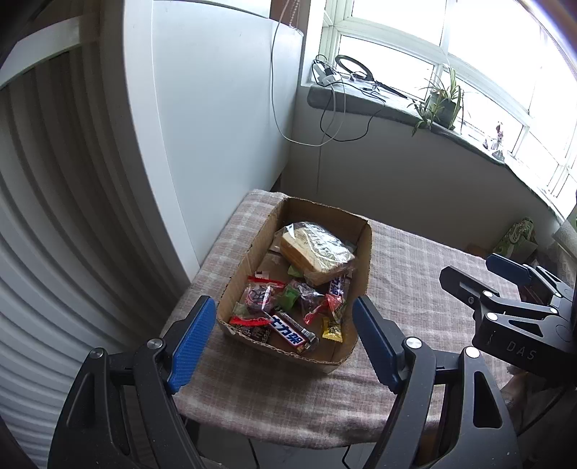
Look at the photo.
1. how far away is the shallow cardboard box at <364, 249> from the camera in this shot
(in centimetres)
35.7 centimeters.
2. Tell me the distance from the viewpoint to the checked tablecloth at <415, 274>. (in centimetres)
38.4 centimeters.
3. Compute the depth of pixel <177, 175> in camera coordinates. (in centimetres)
24.9 centimeters.
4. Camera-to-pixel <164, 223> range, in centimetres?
23.8 centimeters.
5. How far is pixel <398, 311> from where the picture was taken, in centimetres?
33.0 centimeters.
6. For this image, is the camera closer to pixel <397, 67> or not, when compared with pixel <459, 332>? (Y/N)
N.
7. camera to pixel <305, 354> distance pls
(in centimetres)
26.9 centimeters.
